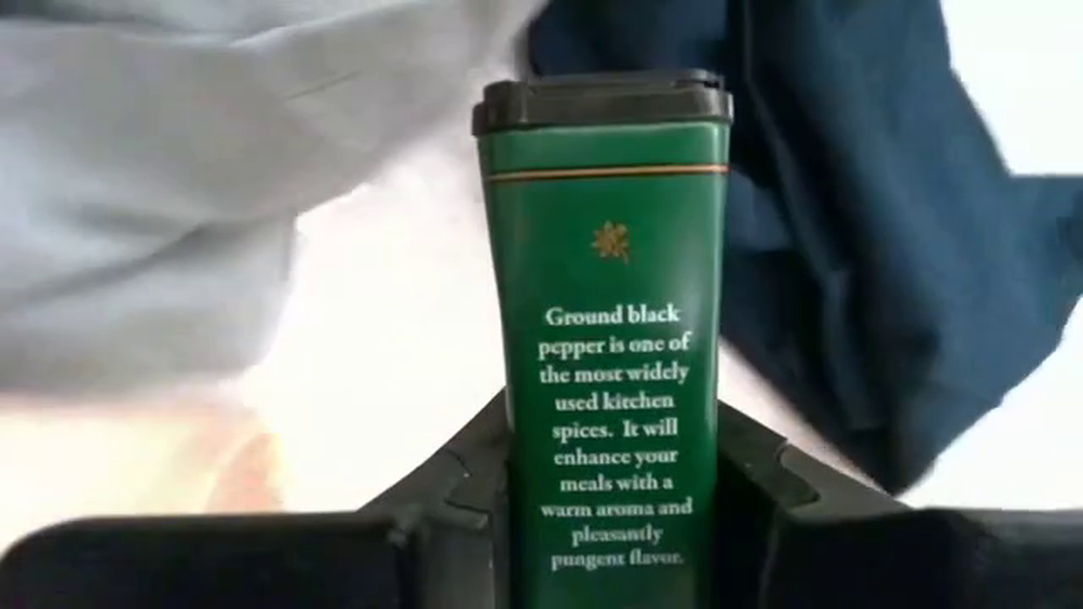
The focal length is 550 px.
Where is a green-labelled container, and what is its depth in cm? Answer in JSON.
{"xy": [603, 146], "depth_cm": 5.9}
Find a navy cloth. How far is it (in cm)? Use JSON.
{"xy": [904, 279], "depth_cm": 19.0}
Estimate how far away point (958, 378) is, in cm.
20.7
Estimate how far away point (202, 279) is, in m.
0.155
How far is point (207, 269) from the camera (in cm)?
15.4
